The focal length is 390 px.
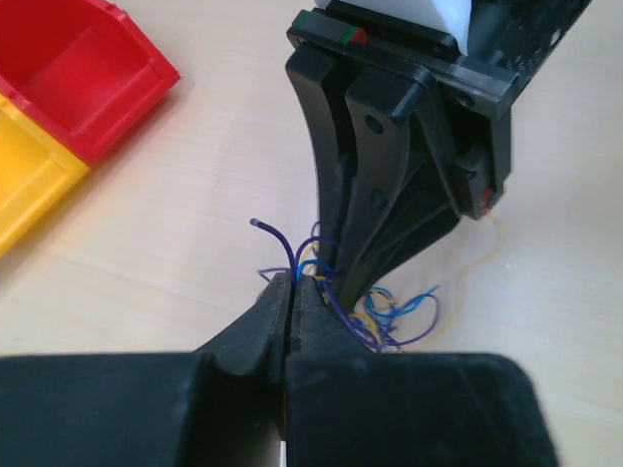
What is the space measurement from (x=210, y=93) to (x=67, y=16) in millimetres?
183

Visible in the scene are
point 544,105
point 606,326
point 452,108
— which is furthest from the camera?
point 544,105

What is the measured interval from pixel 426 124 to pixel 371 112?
0.019 meters

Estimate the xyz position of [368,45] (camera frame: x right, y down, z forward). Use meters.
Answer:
(0.018, -0.058, 0.121)

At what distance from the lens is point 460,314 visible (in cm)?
29.7

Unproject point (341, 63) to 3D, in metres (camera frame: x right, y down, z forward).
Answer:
(0.010, -0.055, 0.127)

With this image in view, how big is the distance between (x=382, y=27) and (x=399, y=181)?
1.93 inches

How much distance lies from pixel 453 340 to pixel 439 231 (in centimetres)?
14.0

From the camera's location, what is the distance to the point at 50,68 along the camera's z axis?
0.431 metres

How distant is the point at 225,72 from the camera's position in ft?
1.317

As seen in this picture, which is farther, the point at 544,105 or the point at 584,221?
the point at 544,105

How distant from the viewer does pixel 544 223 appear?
309 millimetres

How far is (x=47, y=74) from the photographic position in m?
0.429

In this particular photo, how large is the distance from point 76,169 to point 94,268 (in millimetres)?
90

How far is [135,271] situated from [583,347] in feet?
1.188

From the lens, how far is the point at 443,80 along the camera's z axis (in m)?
0.114

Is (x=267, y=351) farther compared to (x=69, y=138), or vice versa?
(x=69, y=138)

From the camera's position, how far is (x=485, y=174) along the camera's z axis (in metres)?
0.157

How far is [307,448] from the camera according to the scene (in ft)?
0.095

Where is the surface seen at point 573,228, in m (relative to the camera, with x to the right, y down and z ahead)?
(0.205, -0.003, 0.304)

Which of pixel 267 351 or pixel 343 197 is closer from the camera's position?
pixel 267 351

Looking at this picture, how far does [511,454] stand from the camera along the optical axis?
0.029m

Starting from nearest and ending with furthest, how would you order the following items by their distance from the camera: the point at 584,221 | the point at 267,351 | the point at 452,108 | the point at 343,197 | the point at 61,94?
the point at 267,351 < the point at 452,108 < the point at 343,197 < the point at 584,221 < the point at 61,94
